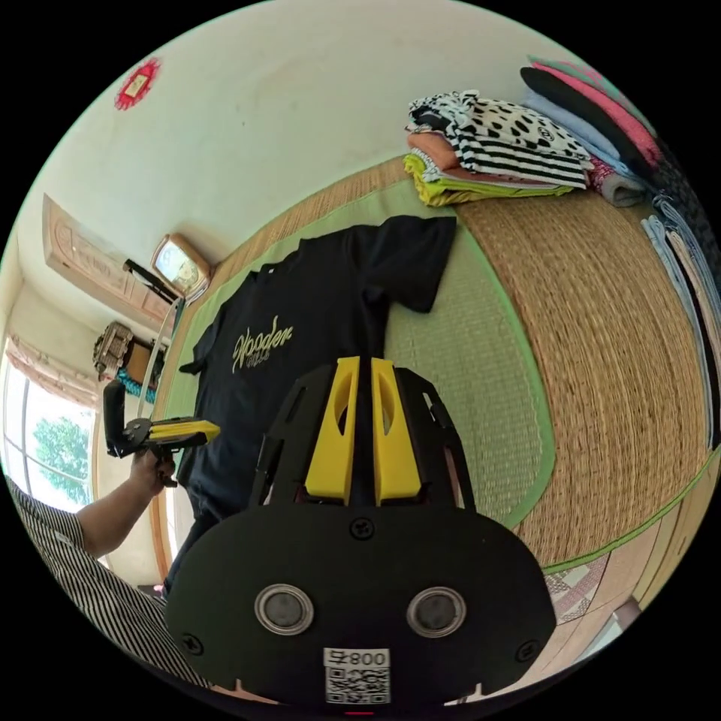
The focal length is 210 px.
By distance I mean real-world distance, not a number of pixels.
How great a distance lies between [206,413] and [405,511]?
1.872 feet

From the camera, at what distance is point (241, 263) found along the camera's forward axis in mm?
675

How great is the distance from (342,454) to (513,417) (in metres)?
0.188

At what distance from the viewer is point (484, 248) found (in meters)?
0.252

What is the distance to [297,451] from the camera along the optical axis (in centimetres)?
6.8

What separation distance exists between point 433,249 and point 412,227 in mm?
69

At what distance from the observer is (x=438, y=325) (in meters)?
0.245

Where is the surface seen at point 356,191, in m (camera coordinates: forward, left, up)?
(0.480, 0.019, 0.493)

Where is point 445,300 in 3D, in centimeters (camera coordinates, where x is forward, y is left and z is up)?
(25.2, -10.7, 8.3)

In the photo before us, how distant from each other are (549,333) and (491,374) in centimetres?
8.7

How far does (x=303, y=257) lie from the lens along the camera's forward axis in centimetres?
44.2

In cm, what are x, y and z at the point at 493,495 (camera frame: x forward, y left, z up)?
(15.4, -12.3, -12.3)

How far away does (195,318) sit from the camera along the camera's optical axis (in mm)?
766

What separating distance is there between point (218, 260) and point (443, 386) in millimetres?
1172

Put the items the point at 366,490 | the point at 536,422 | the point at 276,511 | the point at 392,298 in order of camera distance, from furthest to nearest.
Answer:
the point at 392,298, the point at 366,490, the point at 536,422, the point at 276,511

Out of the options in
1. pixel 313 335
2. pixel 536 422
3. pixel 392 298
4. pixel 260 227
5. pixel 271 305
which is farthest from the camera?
pixel 260 227

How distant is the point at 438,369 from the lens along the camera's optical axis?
8.90 inches

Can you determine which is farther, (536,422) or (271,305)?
(271,305)

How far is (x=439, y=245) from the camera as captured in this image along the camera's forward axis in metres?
0.277

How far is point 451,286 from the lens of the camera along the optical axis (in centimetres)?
25.4

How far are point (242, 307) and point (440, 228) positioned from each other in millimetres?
509

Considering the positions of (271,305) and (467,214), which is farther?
(271,305)
